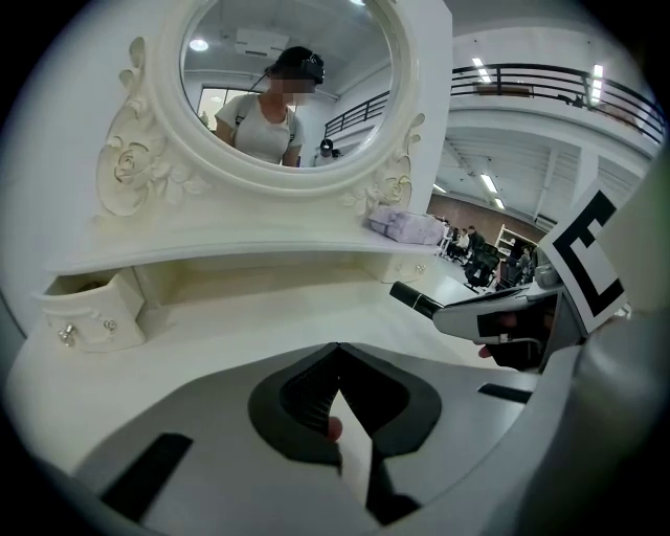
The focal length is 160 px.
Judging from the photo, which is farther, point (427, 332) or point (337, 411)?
point (427, 332)

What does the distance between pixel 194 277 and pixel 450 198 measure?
18.618 feet

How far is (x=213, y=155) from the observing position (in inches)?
6.35

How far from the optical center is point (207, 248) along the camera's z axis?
5.45 inches

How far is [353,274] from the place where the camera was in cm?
33.6

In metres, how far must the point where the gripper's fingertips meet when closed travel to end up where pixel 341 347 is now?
0.014

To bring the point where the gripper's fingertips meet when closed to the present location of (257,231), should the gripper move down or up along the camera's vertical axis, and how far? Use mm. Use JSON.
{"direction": "up", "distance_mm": 101}

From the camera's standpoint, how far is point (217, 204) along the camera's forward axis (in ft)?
0.680

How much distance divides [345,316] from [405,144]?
15.83 inches

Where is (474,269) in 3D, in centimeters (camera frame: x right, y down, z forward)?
(264.4, 4.9, 245.8)

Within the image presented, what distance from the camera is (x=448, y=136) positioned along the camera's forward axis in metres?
2.042

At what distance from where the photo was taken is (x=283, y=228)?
236mm

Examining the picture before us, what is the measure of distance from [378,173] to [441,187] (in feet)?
16.918

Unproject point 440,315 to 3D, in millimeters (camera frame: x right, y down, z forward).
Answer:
(103, 48, 137)

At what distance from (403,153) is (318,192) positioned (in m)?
0.238

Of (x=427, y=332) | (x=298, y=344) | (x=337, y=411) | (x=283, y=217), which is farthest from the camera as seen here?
(x=283, y=217)

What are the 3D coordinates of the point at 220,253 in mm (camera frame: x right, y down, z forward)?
(-125, -14, 148)

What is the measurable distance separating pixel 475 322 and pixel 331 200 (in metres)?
0.295

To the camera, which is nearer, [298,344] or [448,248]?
[298,344]

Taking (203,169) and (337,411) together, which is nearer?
(337,411)

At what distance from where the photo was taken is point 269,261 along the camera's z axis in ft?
0.957

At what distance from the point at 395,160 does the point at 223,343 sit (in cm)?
45.1

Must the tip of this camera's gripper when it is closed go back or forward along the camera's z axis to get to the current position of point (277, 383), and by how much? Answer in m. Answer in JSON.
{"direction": "back", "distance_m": 0.051}

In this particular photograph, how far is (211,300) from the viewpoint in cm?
18.7

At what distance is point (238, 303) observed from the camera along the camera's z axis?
0.198 m

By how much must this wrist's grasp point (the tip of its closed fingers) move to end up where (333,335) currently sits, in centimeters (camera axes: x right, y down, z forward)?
(-1.2, 3.1, 7.6)

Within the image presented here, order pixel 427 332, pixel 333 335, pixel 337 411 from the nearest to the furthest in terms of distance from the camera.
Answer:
pixel 337 411 < pixel 333 335 < pixel 427 332
